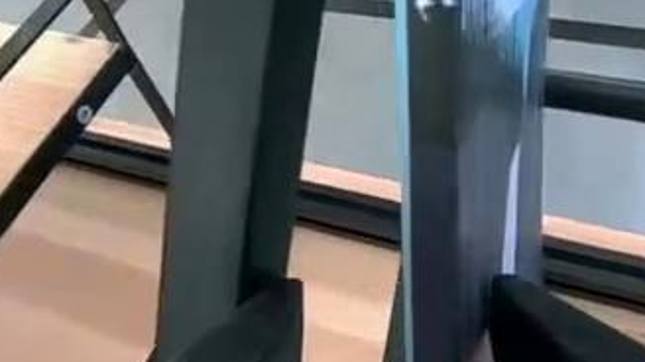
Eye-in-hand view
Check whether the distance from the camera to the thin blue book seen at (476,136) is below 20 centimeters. Yes
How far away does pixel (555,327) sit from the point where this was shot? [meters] Along the camera's viewing axis, pixel (555,327) is 0.08 meters out.
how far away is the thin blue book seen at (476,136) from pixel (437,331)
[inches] A string stretched from pixel (437,331) to the thin blue book seen at (476,136) would measure 1 inch.
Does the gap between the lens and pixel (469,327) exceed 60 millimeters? Yes
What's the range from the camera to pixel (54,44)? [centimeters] Pixel (54,44) sits 28 centimeters from the camera.
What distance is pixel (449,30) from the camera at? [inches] The depth of pixel (449,30) is 3 inches.
